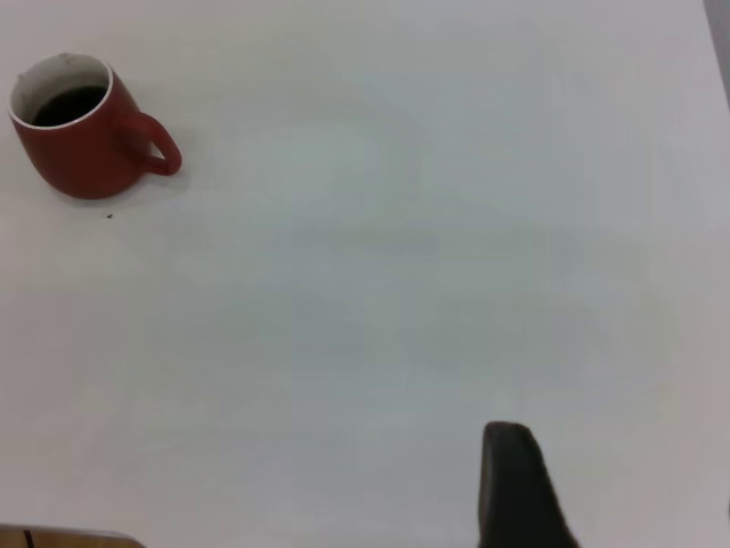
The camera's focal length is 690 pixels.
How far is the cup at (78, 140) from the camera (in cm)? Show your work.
True size ≈ 9.7 cm
Opposite edges: (41, 174), (131, 94)
Apparent size = sqrt((131 - 41)^2 + (174 - 94)^2) = 120 px
Depth = focal length * true size / apparent size = 690 * 9.7 / 120 = 55.8 cm
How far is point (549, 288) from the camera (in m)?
0.535
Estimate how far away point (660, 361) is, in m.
0.505
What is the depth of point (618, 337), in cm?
51.5
